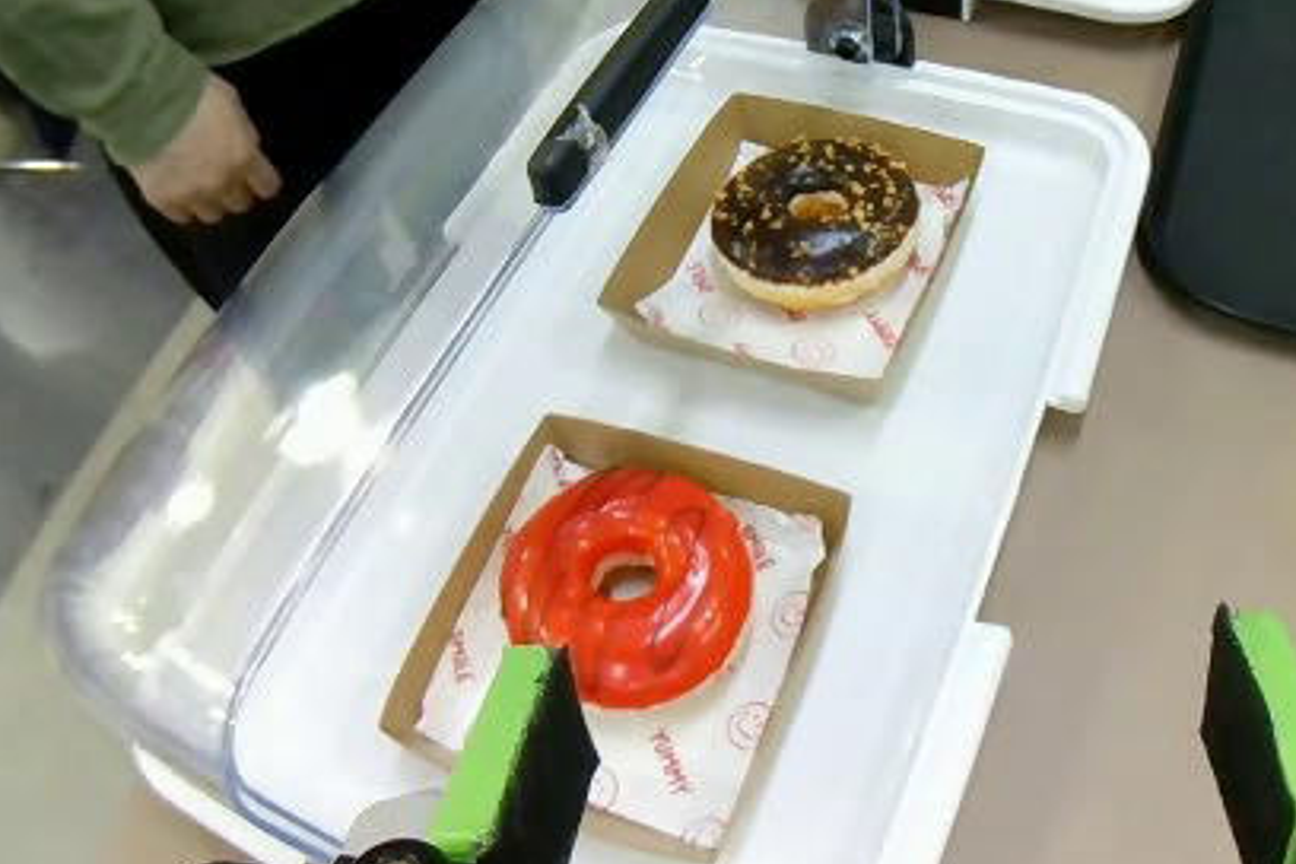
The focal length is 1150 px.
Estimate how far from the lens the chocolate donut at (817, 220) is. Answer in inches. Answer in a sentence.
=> Seen from the camera, the chocolate donut at (817, 220) lies at a depth of 20.2 inches.
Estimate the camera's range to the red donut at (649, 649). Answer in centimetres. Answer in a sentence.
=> In camera coordinates, the red donut at (649, 649) has a depth of 37.9 centimetres.
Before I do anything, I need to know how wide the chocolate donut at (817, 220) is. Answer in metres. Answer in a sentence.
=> A grasp on the chocolate donut at (817, 220) requires a jaw opening of about 0.090 metres.
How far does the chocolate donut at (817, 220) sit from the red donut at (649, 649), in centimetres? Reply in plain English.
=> Straight-line distance, the red donut at (649, 649) to the chocolate donut at (817, 220): 21.4 centimetres.
